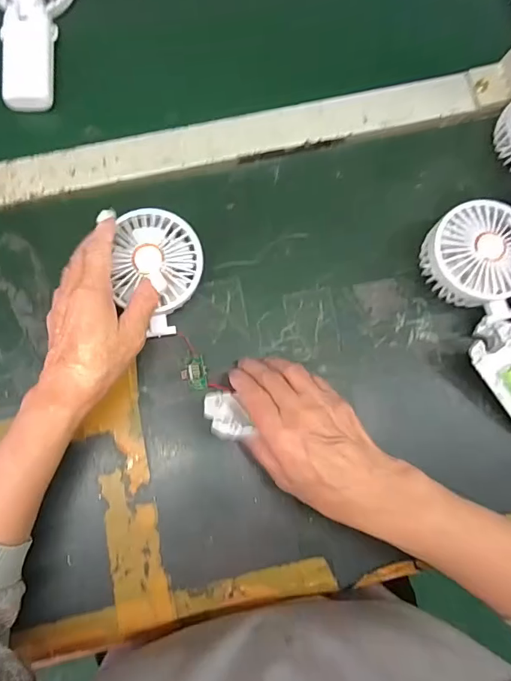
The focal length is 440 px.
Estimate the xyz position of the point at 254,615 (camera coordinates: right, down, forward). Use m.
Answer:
(-0.002, 0.206, 0.318)

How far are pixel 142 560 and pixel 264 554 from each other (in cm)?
10.3

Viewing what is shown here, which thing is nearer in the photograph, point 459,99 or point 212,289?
point 212,289

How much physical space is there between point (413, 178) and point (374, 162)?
0.04 m

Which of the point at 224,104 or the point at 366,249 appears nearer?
the point at 366,249

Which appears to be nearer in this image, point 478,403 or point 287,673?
point 287,673

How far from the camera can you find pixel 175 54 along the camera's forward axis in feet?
2.30

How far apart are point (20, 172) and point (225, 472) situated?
33.6 cm

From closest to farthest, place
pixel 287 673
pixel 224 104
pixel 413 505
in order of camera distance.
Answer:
pixel 287 673 < pixel 413 505 < pixel 224 104

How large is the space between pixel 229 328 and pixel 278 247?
92 mm

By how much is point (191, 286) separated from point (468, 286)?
9.20 inches

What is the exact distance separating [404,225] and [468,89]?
0.15m

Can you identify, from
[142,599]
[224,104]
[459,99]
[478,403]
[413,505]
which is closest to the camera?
[413,505]

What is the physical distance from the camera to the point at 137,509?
0.36 m

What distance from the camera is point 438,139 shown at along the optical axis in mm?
469

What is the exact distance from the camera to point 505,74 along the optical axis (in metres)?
0.47

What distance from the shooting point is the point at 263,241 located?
42.5 centimetres

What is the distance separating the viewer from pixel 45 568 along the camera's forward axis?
0.33 metres

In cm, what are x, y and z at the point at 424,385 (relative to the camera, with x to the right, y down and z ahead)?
(15.0, 4.3, 42.0)

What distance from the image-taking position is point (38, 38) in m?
0.40

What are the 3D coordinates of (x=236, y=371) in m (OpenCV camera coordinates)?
(-0.018, 0.028, 0.361)

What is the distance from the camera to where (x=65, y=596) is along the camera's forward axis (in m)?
0.34

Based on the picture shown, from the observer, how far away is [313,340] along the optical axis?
41.3 centimetres
